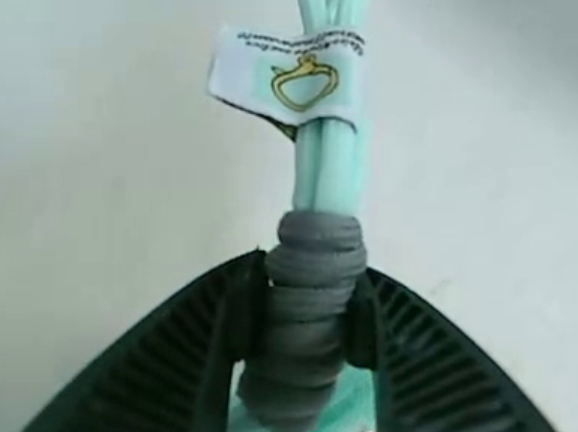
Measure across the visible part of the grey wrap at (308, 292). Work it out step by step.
Real size ~ 4.4 cm
Opposite edges: (277, 431), (327, 213)
Size in pixels = sqrt((327 - 277)**2 + (431 - 213)**2) = 224 px
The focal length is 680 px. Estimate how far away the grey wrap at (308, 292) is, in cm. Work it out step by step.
Depth = focal length * real size / size in pixels = 680 * 4.4 / 224 = 13.4 cm
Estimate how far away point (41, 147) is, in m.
0.361
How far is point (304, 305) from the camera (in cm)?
12.4
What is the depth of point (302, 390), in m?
0.128
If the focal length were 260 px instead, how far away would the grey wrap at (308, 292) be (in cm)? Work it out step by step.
Depth = focal length * real size / size in pixels = 260 * 4.4 / 224 = 5.1 cm
